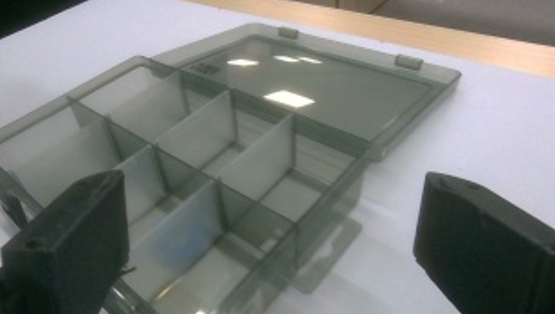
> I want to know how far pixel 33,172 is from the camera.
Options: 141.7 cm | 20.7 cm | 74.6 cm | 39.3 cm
20.7 cm
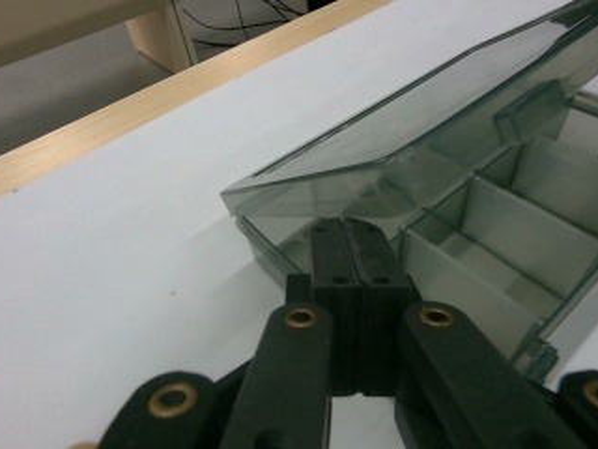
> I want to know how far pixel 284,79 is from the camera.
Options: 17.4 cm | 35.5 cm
35.5 cm
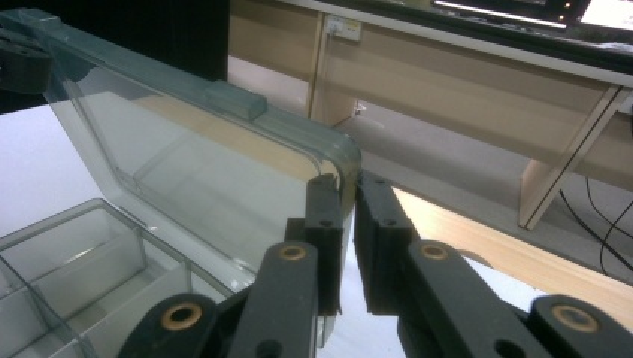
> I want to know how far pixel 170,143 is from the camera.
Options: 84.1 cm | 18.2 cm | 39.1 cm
18.2 cm
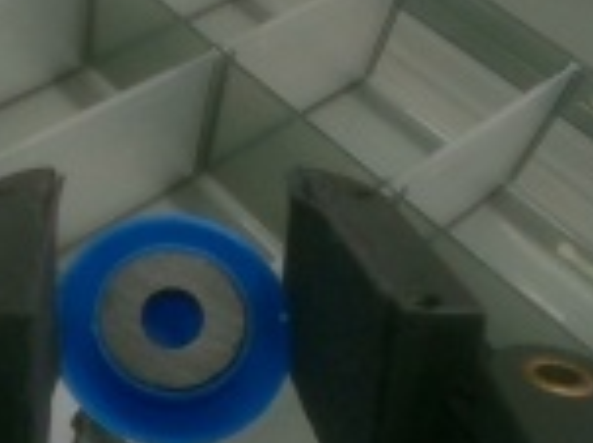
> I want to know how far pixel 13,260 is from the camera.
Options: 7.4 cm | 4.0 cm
7.4 cm
